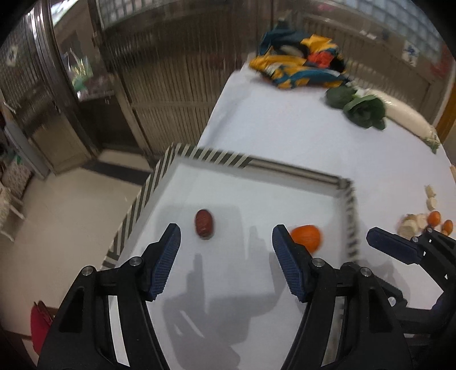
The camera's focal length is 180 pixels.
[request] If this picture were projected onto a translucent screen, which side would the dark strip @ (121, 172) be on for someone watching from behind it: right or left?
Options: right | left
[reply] right
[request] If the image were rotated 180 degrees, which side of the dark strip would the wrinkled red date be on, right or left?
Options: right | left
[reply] left
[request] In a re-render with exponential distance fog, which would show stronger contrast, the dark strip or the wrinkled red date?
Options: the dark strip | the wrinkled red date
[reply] the wrinkled red date
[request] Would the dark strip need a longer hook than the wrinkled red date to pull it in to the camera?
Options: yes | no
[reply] yes
